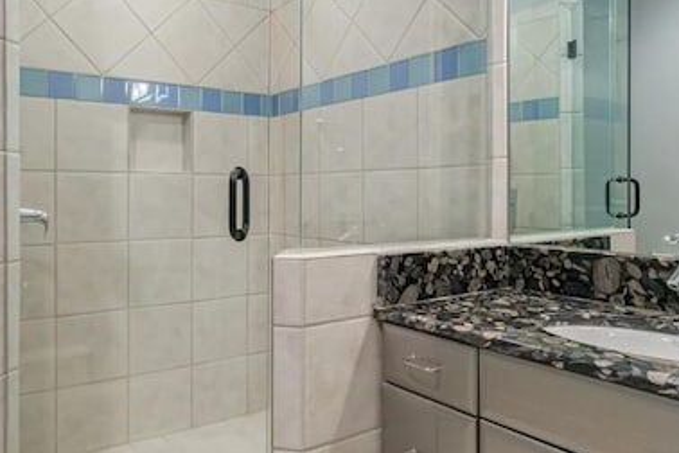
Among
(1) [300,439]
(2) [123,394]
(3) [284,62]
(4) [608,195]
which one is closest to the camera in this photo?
(1) [300,439]

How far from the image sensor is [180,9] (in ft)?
6.91

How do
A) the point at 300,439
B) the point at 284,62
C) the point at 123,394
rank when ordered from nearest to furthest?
the point at 300,439 → the point at 284,62 → the point at 123,394

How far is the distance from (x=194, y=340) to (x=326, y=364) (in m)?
1.17

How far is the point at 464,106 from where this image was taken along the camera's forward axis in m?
1.73

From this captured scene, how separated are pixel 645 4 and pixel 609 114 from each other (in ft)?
0.95

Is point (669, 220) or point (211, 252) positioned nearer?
point (669, 220)

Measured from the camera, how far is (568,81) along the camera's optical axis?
162cm

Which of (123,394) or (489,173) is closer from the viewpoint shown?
(489,173)

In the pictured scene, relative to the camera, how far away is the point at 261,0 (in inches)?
75.7

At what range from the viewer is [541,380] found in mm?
1024

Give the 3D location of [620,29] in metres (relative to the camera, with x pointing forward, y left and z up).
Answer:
(1.44, -0.75, 0.54)

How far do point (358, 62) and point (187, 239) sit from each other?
3.43 feet

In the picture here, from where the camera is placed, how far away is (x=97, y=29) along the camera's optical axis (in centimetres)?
194

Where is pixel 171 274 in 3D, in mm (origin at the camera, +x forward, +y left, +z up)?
(2201, 732, -200)

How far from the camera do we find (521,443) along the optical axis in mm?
1066

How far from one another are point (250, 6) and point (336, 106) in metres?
0.62

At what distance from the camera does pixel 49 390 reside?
1.95 meters

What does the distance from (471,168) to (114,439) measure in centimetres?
176

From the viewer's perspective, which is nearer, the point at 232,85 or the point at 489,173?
the point at 489,173

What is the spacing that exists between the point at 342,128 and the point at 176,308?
3.52ft

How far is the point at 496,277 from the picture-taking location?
5.40 ft

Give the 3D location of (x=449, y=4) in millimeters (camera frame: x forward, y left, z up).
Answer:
(1714, -362, 744)
